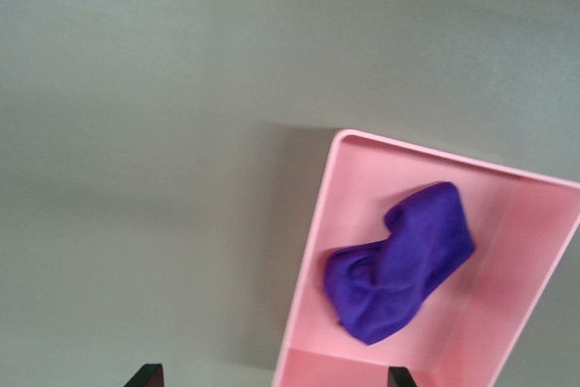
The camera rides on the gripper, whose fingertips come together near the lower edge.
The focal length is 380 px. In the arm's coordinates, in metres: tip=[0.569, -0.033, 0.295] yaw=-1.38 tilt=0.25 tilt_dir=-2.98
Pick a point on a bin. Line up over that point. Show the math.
Bin: pixel (322, 372)
Going straight down, the gripper lands at: (294, 197)
Gap right in the image ≈ 0.033 m
Gap up in the image ≈ -0.231 m
Image right, in the arm's axes = (cos(yaw), sin(yaw)) = (cos(-1.38), sin(-1.38)) = (0.190, -0.982)
Image up, in the arm's axes = (-sin(yaw), cos(yaw)) = (0.982, 0.190)
Move = gap right · image right + gap up · image up = 0.033 · (0.190, -0.982) + (-0.231) · (0.982, 0.190) = (-0.221, -0.076) m
Goal = tip + move = (0.569, -0.033) + (-0.221, -0.076) = (0.348, -0.109) m
Length of the move = √((-0.221)² + (-0.076)²) = 0.234 m
Lined up before moving (within 0.02 m)? 0.234 ≥ 0.02, so no
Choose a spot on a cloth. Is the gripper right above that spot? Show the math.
Cloth: pixel (401, 266)
Going straight down, the gripper lands at: (294, 197)
Gap right in the image ≈ 0.120 m
Gap up in the image ≈ -0.070 m
Image right, in the arm's axes = (cos(yaw), sin(yaw)) = (cos(-1.38), sin(-1.38)) = (0.190, -0.982)
Image up, in the arm's axes = (-sin(yaw), cos(yaw)) = (0.982, 0.190)
Move = gap right · image right + gap up · image up = 0.120 · (0.190, -0.982) + (-0.070) · (0.982, 0.190) = (-0.046, -0.131) m
Goal = tip + move = (0.569, -0.033) + (-0.046, -0.131) = (0.523, -0.164) m
Length of the move = √((-0.046)² + (-0.131)²) = 0.139 m
Lined up (within 0.02 m)? 0.139 ≥ 0.02, so no
